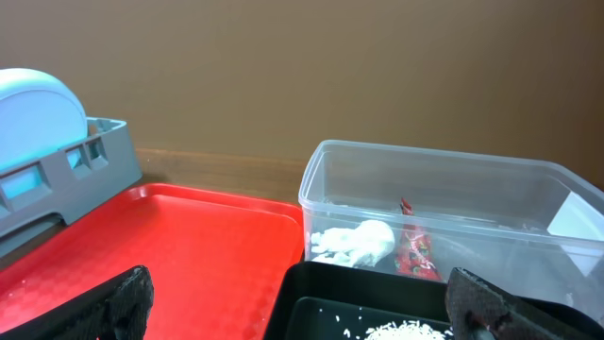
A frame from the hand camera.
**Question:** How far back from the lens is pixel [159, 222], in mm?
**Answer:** Around 428 mm

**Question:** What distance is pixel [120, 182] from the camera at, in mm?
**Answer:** Around 503 mm

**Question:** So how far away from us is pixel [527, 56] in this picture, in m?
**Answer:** Around 0.50 m

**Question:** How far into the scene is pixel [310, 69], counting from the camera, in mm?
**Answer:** Around 560 mm

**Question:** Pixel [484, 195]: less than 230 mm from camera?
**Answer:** No

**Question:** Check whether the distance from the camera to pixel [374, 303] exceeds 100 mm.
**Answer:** Yes

